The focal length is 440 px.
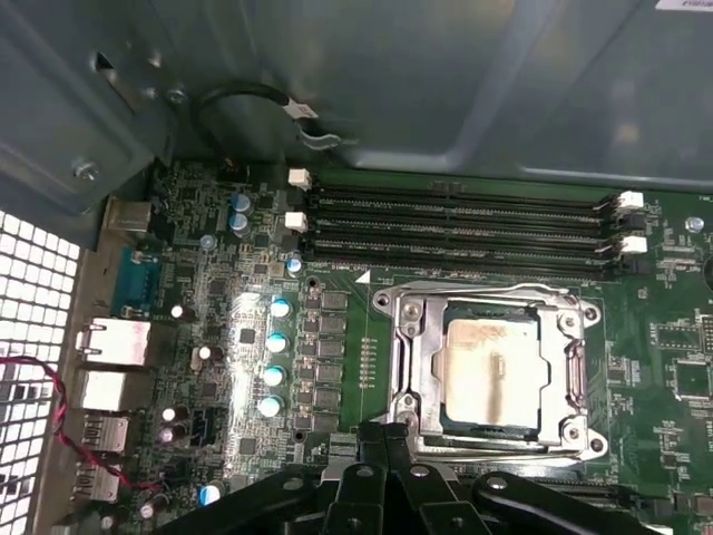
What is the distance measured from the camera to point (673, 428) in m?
0.19

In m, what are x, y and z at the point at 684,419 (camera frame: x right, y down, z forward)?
(0.143, 0.064, 0.190)

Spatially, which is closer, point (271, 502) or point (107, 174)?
point (271, 502)

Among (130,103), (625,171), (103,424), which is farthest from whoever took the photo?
(625,171)

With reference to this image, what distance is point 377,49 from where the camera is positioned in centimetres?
14.0

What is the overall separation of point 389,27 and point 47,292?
140mm

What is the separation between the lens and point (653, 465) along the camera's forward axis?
18.6 cm

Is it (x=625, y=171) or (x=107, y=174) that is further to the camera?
(x=625, y=171)

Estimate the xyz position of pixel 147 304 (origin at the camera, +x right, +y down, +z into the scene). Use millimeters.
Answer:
(-91, 14, 194)

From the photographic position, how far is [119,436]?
171 mm

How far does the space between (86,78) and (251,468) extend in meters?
0.15

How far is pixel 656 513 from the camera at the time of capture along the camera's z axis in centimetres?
16.4

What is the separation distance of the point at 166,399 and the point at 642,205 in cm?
22.2

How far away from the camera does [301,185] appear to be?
0.642 ft

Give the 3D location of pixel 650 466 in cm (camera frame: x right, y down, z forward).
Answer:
(12.6, 8.2, 18.5)

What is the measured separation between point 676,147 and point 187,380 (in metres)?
0.23

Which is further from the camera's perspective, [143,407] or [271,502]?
[143,407]

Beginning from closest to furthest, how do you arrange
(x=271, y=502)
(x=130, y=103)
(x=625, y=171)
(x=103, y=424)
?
1. (x=271, y=502)
2. (x=130, y=103)
3. (x=103, y=424)
4. (x=625, y=171)

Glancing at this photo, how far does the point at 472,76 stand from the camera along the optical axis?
0.15 meters

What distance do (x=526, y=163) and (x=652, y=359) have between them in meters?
0.10

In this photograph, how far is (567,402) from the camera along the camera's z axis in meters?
0.18

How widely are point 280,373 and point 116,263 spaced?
3.28 inches

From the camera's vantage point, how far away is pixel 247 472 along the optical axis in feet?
0.60
